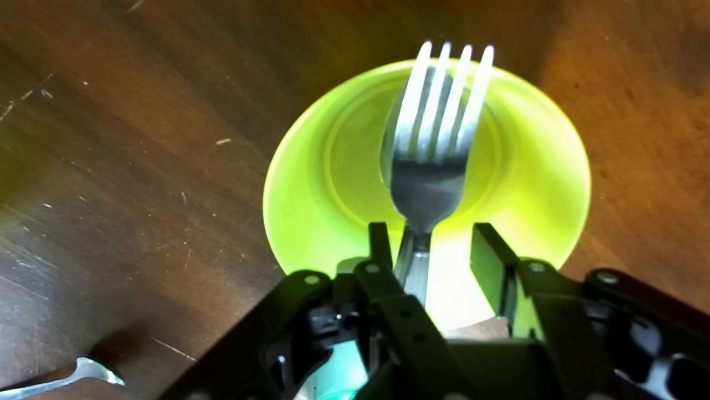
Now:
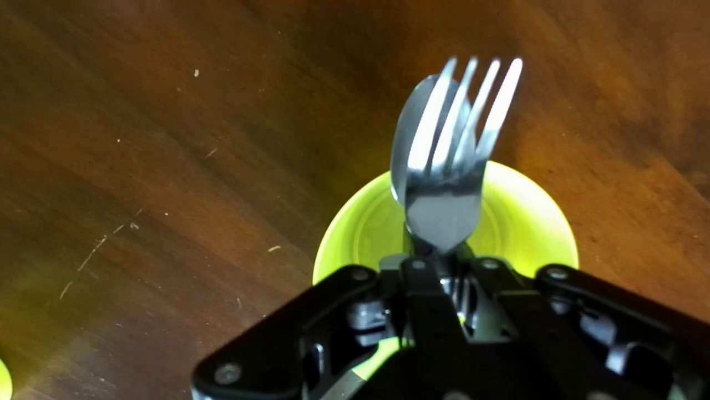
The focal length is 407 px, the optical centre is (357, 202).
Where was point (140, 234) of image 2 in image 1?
[55, 105]
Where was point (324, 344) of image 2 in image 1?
on the gripper
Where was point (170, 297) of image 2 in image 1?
[102, 182]
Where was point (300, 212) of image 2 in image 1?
[255, 101]
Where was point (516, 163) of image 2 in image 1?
[538, 69]
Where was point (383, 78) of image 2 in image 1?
out of view
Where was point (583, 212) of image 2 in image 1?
[602, 141]
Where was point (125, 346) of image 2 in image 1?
[58, 228]
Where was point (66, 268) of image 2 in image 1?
out of view
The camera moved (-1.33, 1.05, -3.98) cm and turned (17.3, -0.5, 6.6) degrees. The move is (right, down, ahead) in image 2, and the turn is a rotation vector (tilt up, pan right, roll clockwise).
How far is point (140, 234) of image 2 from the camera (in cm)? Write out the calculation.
Match in image 1: (55, 105)
Lens distortion: small
With the camera's turn undone = (55, 105) rotated by (-17.3, 0.5, -6.6) degrees = (62, 264)
Parallax in x = 62 - 140 = -78 px
Pixels from centre = 62 - 357 = -295 px
Depth = (focal length × move right - pixels from centre × move ahead) / parallax = (407 × (-1.33) - (-295) × (-3.98)) / (-78) = (-541.31 - 1174.1) / (-78) = -1715.41 / (-78) = 22.0 cm
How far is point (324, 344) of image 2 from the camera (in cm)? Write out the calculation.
Match in image 1: it moves with the camera, so can't triangulate
Estimated depth ≈ 10.2 cm
